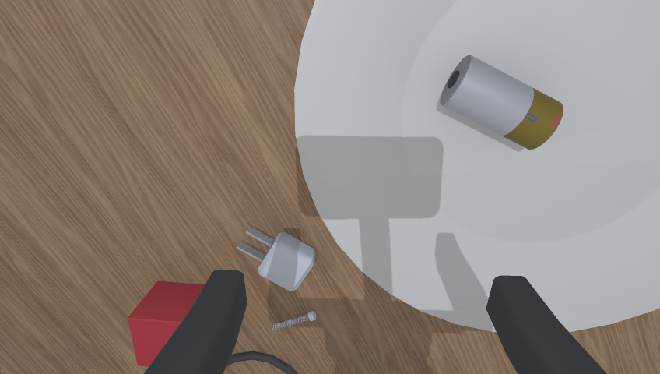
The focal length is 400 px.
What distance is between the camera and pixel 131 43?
21.3cm

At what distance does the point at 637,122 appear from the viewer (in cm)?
20.3

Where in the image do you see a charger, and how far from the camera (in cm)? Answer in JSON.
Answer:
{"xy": [282, 259], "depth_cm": 23.5}

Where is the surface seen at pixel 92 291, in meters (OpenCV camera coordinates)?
(-0.168, 0.074, 0.280)

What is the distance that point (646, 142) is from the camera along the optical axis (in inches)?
8.11

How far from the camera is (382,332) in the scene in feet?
0.892

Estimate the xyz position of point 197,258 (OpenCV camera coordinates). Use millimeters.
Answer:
(-88, 47, 262)

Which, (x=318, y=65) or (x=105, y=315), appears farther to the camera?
(x=105, y=315)

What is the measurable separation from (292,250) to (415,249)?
0.072 meters

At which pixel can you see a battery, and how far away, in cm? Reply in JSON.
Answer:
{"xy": [501, 103], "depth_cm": 18.0}

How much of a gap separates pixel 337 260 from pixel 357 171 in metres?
0.068

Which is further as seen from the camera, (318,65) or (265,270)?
(265,270)

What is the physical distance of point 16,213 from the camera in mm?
260

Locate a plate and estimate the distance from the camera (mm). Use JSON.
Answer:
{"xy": [468, 181], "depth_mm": 222}

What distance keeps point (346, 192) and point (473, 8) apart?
0.110m

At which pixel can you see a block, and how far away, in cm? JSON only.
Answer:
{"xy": [159, 317], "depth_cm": 23.7}

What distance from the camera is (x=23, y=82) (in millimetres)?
226

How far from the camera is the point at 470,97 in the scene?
0.180 meters

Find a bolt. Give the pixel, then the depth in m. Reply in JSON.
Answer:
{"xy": [295, 321], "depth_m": 0.269}

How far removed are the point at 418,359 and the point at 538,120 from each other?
0.601 ft

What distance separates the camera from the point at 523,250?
0.766ft

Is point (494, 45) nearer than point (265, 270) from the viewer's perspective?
Yes
